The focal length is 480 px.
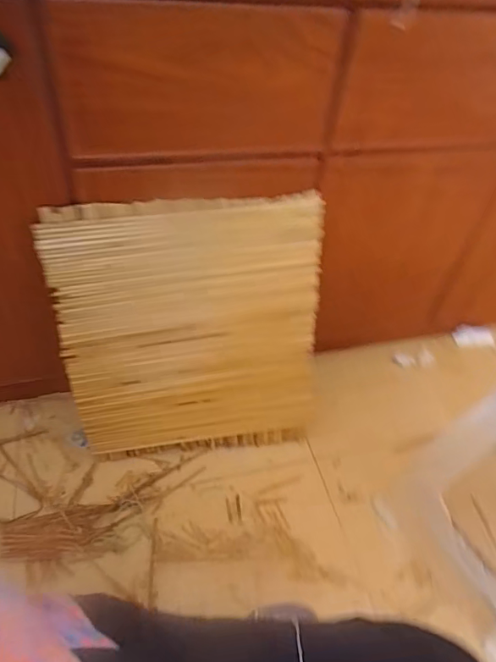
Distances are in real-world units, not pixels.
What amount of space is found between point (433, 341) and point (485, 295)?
0.18 meters

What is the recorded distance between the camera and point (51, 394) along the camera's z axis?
99.8cm

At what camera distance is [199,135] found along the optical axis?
0.67m

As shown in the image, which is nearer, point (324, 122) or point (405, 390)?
point (324, 122)

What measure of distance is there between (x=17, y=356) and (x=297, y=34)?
0.69m

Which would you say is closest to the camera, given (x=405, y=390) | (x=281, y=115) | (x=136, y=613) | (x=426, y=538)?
(x=136, y=613)

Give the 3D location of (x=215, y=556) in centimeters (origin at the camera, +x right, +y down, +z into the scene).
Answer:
(-5.7, 39.5, 84.1)

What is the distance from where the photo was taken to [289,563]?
2.759ft

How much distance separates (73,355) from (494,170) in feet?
2.61

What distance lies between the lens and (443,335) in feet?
3.98

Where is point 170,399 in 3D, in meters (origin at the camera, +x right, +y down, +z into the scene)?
(-0.143, 0.126, 0.887)

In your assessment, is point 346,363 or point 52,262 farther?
point 346,363

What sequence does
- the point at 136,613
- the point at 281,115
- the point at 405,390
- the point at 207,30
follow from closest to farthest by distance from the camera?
the point at 136,613 → the point at 207,30 → the point at 281,115 → the point at 405,390

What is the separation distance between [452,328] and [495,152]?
49.3 centimetres

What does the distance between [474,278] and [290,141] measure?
0.56 meters

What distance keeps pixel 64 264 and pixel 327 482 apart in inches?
24.91

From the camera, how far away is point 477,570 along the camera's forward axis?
0.79 metres

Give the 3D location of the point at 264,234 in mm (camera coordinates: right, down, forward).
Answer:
(27, -159, 787)

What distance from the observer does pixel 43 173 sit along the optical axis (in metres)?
0.64

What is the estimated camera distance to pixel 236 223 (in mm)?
768

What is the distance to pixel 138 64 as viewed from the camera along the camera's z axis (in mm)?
566

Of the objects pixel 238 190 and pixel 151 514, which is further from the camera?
pixel 151 514

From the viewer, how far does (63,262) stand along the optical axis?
2.347 ft
